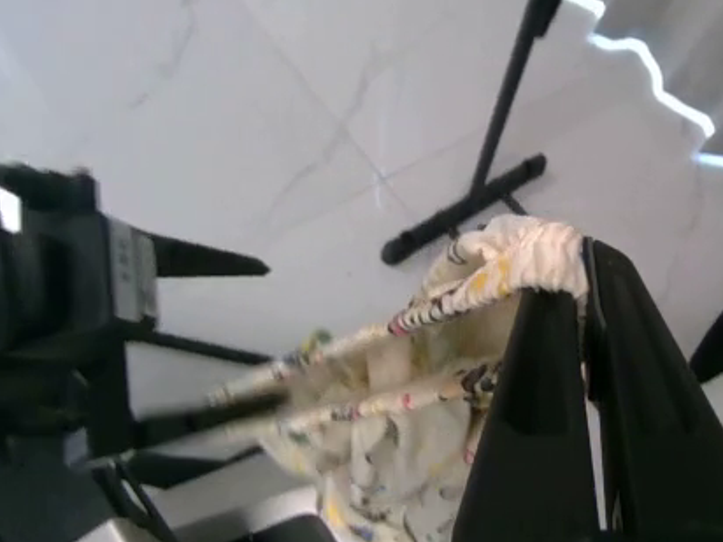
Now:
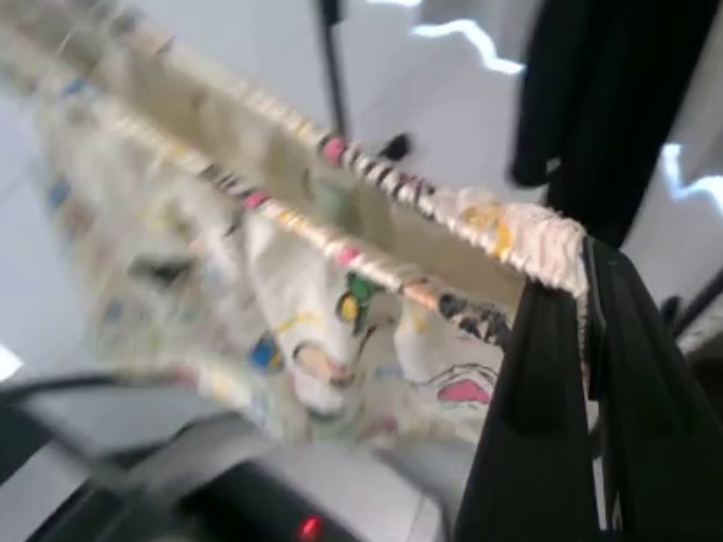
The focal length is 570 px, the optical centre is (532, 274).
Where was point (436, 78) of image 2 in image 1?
[595, 98]
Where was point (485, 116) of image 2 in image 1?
[635, 156]
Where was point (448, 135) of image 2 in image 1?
[592, 166]
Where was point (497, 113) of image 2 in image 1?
[649, 156]
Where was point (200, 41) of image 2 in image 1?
out of view
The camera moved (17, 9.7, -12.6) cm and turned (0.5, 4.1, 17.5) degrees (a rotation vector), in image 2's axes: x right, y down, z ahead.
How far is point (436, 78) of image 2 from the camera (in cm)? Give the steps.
Match in image 1: (595, 98)
Lens distortion: small
Without the rotation = (595, 98) rotated by (-0.5, -4.1, -17.5) degrees = (500, 99)
Parallax in x = 500 - 436 = 64 px
Pixels from centre = 500 - 532 = -32 px
Depth = (focal length * move right - pixels from centre * move ahead) / parallax = (570 * 17 - (-32) * (-12.6)) / 64 = (9690 - 403.2) / 64 = 9286.8 / 64 = 145.1 cm
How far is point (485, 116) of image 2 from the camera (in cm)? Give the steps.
Match in image 1: (635, 156)
Lens distortion: small
Without the rotation = (635, 156) rotated by (-0.5, -4.1, -17.5) degrees = (555, 143)
Parallax in x = 555 - 485 = 70 px
Pixels from centre = 555 - 532 = 23 px
Depth = (focal length * move right - pixels from centre * move ahead) / parallax = (570 * 17 - 23 * (-12.6)) / 70 = (9690 - (-289.8)) / 70 = 9979.8 / 70 = 142.6 cm
